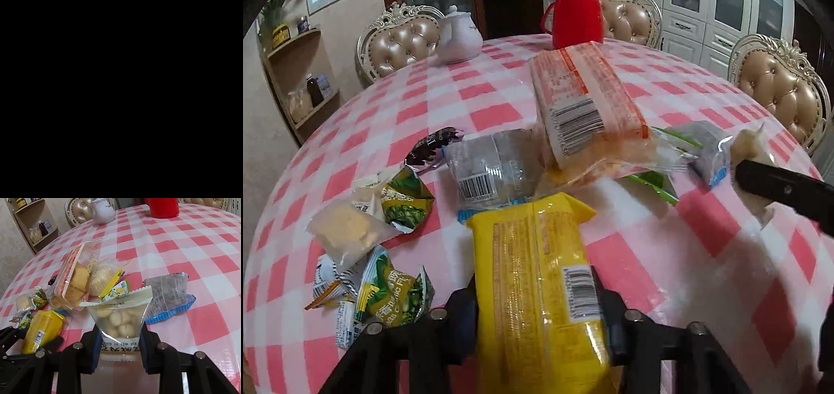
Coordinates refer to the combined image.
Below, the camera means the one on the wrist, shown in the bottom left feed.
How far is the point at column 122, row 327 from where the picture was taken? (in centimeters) ~10.8 centimeters
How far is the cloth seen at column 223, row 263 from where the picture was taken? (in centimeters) ~19.9 centimeters
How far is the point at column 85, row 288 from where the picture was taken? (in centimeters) ~19.6 centimeters
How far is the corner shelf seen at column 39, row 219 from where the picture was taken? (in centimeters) ~89.8 centimeters
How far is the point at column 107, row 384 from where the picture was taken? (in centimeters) ~13.1 centimeters
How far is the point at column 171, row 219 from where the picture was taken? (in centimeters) ~41.7 centimeters
